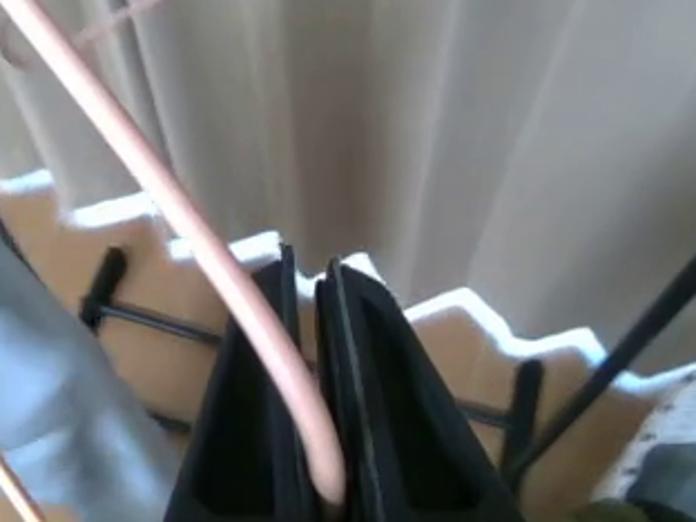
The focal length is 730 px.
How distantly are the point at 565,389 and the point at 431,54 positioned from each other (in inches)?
23.56

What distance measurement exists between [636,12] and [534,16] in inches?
3.42

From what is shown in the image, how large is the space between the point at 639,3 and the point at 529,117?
0.167 m

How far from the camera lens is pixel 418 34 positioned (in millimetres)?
781

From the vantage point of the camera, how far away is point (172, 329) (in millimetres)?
1185

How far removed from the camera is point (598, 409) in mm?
1152

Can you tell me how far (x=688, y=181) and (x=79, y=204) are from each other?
0.914 metres

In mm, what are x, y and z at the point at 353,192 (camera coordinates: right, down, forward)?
(3, -96, 1044)

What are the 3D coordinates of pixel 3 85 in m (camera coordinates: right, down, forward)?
(-0.493, -0.252, 1.002)

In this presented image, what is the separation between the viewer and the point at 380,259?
3.854 feet

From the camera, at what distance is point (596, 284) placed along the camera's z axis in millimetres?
1067

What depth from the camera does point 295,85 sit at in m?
0.829

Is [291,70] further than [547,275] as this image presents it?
No

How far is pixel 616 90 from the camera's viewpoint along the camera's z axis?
0.777m

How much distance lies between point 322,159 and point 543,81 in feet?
0.946

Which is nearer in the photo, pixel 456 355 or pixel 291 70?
pixel 291 70

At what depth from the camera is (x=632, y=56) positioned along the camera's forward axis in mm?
740

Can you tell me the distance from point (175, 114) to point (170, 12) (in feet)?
0.537

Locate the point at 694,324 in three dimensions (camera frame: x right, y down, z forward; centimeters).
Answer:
(48.9, 9.3, 110.0)

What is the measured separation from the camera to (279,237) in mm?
1197

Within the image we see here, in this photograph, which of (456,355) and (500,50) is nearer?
(500,50)
